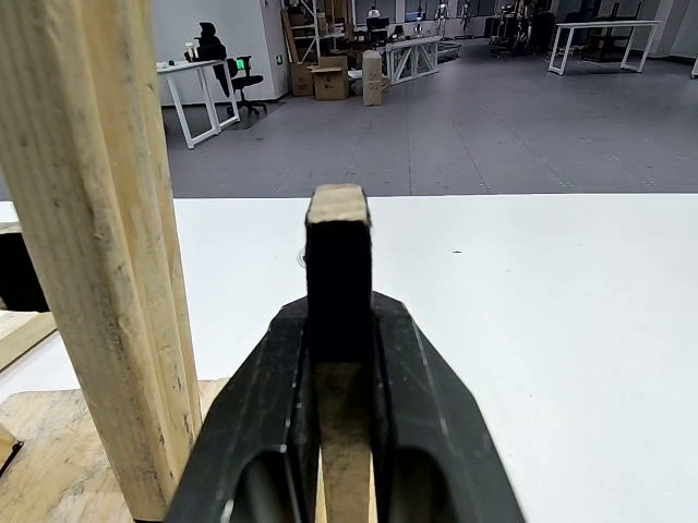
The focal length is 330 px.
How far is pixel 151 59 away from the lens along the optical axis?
7.5 cm

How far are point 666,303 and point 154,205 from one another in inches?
12.87

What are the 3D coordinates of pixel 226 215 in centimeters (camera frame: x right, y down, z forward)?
(-14.9, -8.3, 41.3)

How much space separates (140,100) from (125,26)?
0.043 feet

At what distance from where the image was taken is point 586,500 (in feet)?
0.489

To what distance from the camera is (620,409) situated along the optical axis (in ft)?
0.598

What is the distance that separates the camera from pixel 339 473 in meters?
0.086

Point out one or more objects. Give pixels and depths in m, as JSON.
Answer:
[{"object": "loose crossbar", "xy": [337, 262], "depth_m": 0.065}]

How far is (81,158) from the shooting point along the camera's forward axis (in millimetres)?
62

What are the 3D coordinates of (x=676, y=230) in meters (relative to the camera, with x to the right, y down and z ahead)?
(0.315, -0.049, 0.313)

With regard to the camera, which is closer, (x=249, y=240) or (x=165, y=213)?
(x=165, y=213)

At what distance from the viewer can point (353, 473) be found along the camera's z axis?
86 mm

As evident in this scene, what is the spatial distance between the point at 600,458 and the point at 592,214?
27.8 cm

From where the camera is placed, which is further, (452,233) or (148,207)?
(452,233)

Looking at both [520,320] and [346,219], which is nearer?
[346,219]

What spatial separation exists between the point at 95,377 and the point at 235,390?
5.1 cm

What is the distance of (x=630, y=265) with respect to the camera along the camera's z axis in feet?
0.918

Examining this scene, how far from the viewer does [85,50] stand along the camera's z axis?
5.9cm
